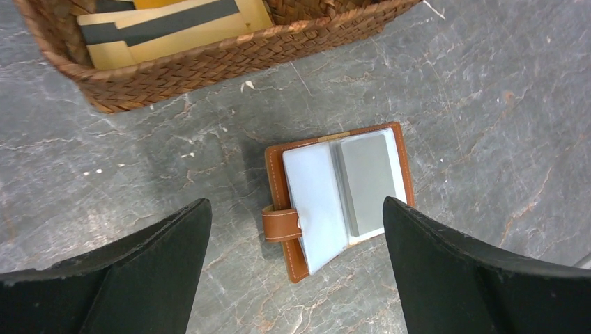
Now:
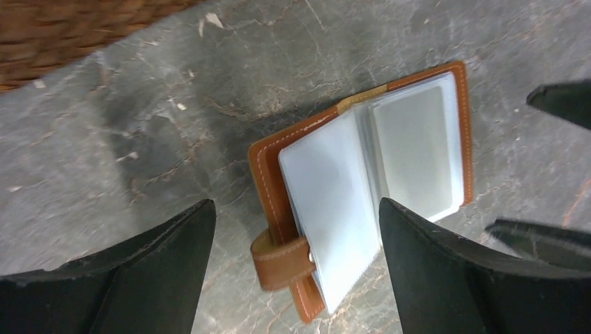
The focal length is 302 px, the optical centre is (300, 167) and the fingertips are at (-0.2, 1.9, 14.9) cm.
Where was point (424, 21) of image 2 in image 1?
[372, 97]
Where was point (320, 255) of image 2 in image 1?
[305, 225]
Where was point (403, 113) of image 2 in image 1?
[360, 148]
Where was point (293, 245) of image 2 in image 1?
[288, 212]
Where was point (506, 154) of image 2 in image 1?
[439, 191]
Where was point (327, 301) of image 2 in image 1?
[309, 263]
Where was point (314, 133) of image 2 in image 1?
[304, 148]
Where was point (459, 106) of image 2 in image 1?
[398, 150]
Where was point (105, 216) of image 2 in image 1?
[167, 191]
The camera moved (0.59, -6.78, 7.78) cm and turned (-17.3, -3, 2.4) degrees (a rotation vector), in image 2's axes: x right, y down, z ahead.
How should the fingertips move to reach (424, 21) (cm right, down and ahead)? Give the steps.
In image 1: (372, 97)
Lens distortion: small
Without the rotation = (372, 97) rotated by (17.3, 3, -2.4) degrees = (394, -16)
Disparity in y = -16 - 21 = -37 px
Pixels from centre = -16 - 167 = -183 px
Depth = (focal length × move down - pixels from centre × move ahead) / disparity = (302 × (-6.78) - (-183) × 7.78) / (-37) = (-2047.56 - (-1423.74)) / (-37) = -623.82 / (-37) = 16.9 cm
Right of the camera = (x - centre x) × depth / focal length = (424 - 300) × 16.9 / 302 = 6.9 cm
Down from the camera = (y - centre y) × depth / focal length = (21 - 167) × 16.9 / 302 = -8.2 cm
Offset = (right, down, depth) - fingertips = (6.9, -8.2, 16.9) - (-0.2, 1.9, 14.9) = (7.1, -10.1, 2.0) cm
If I closed now, would that point be between the fingertips? no
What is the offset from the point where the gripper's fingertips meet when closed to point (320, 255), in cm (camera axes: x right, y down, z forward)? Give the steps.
In image 1: (305, 225)
Lens distortion: small
Without the rotation = (305, 225) rotated by (17.3, 3, -2.4) degrees = (321, 132)
Disparity in y = 132 - 255 = -123 px
Pixels from centre = 132 - 167 = -35 px
Depth = (focal length × move down - pixels from centre × move ahead) / disparity = (302 × (-6.78) - (-35) × 7.78) / (-123) = (-2047.56 - (-272.3)) / (-123) = -1775.26 / (-123) = 14.4 cm
Right of the camera = (x - centre x) × depth / focal length = (320 - 300) × 14.4 / 302 = 1.0 cm
Down from the camera = (y - centre y) × depth / focal length = (255 - 167) × 14.4 / 302 = 4.2 cm
Offset = (right, down, depth) - fingertips = (1.0, 4.2, 14.4) - (-0.2, 1.9, 14.9) = (1.2, 2.3, -0.5) cm
If I closed now, would that point be between the fingertips? maybe
